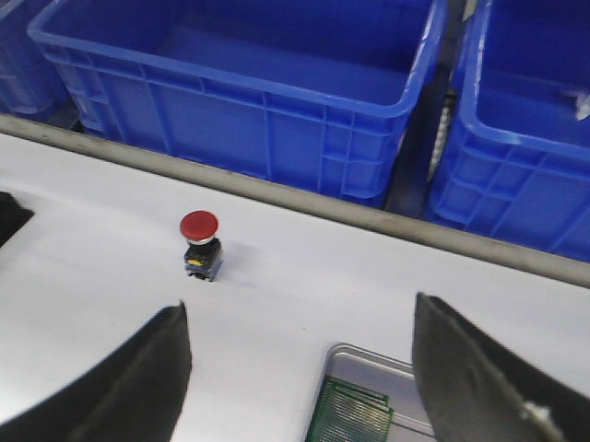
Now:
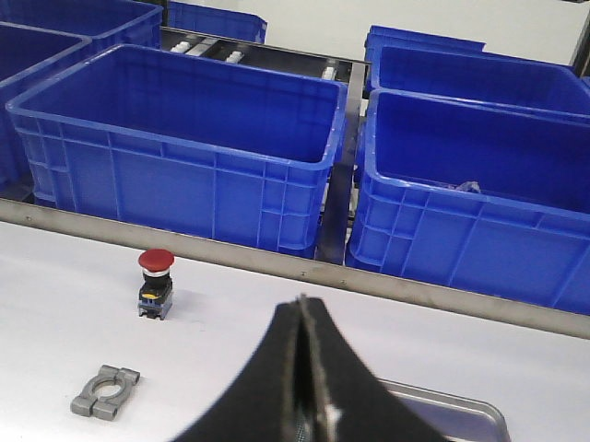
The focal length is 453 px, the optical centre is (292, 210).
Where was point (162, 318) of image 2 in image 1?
[211, 279]
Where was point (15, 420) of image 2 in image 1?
hidden
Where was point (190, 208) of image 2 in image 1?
[242, 146]
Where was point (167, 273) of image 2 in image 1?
[212, 239]
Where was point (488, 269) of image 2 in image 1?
out of view
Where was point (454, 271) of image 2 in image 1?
[564, 234]
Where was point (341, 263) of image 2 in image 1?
[417, 217]
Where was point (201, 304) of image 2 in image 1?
[255, 260]
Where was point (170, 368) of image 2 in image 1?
[218, 342]
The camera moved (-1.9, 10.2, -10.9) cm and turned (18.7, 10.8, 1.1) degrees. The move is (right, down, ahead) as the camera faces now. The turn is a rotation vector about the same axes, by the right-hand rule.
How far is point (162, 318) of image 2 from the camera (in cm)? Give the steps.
Match in image 1: (211, 279)
Lens distortion: small
Without the rotation = (211, 279) rotated by (-18.7, -10.8, -1.1) degrees = (106, 457)
Shift in y = 457 - 318 = 139 px
Pixels from centre = 457 - 210 = 247 px
Depth = (focal length * move down - pixels from centre * move ahead) / shift = (453 * 10.2 - 247 * (-10.9)) / 139 = (4620.6 - (-2692.3)) / 139 = 7312.9 / 139 = 52.6 cm
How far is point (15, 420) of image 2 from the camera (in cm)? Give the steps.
Match in image 1: hidden, so can't triangulate
Depth by eye ~ 39.7 cm
